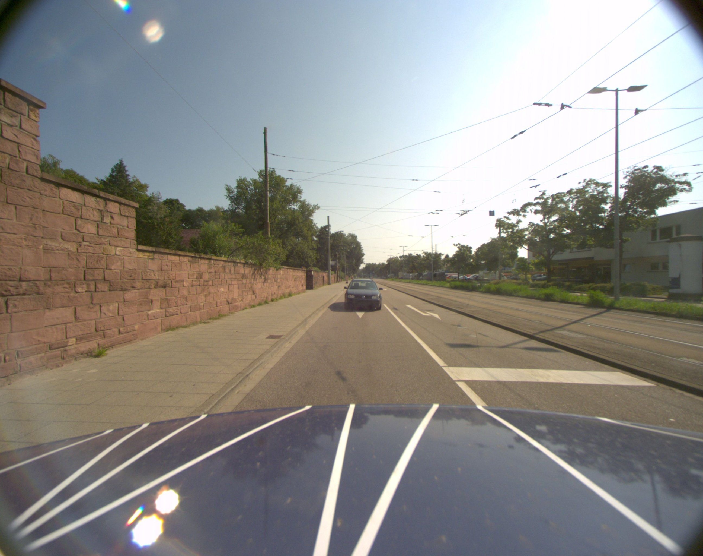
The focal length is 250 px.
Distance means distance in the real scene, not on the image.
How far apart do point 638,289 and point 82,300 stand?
30.5m

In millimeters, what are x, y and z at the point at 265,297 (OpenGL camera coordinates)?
(-4300, -841, -12197)

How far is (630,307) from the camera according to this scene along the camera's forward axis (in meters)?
10.6

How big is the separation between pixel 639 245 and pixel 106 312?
3981cm

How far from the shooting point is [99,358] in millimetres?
4272

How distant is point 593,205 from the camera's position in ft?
70.1

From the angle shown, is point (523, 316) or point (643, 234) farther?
point (643, 234)

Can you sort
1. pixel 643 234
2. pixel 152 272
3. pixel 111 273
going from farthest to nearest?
pixel 643 234 → pixel 152 272 → pixel 111 273

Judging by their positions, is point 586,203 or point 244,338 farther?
point 586,203

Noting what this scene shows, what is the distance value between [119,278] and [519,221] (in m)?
36.4

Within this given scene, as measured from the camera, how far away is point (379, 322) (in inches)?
364

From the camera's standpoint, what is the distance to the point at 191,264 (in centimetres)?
683

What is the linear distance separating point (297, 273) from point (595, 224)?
26720 mm

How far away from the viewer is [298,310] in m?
10.9

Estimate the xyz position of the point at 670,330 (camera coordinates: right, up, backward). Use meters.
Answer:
(9.58, -1.50, -7.44)

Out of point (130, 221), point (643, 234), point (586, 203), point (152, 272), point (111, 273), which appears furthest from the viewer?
point (643, 234)

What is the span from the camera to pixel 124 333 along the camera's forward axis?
190 inches

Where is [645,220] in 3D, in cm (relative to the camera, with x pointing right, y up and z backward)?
(2463, 511, -2081)

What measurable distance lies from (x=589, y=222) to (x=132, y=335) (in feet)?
103

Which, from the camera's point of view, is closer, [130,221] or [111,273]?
[111,273]

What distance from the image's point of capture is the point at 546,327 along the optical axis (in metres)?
8.01

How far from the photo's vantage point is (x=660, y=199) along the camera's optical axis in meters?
19.9

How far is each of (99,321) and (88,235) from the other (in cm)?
149
